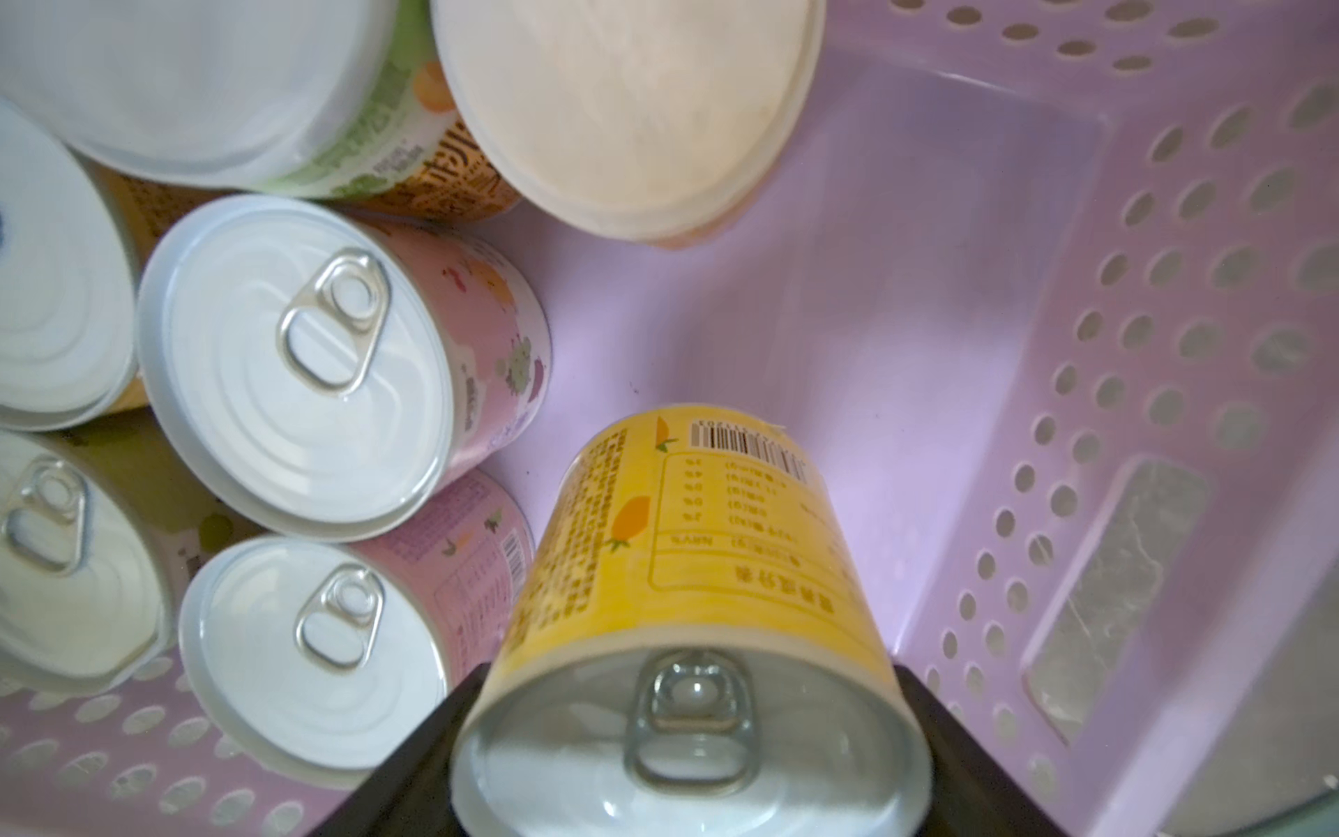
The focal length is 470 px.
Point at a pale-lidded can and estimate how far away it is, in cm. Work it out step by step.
Pixel: (346, 353)
Opposite edges: (303, 536), (369, 221)
Span in the image = sqrt((369 - 303)**2 + (536 - 221)**2) = 322 px
Real span ~ 7.8 cm
Distance = focal length * real span / span in the image = 470 * 7.8 / 322 = 11.4 cm
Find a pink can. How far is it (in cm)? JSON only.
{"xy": [332, 637], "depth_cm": 13.3}
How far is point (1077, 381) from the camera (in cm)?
13.4
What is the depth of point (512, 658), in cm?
6.7
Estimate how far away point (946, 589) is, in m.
0.172
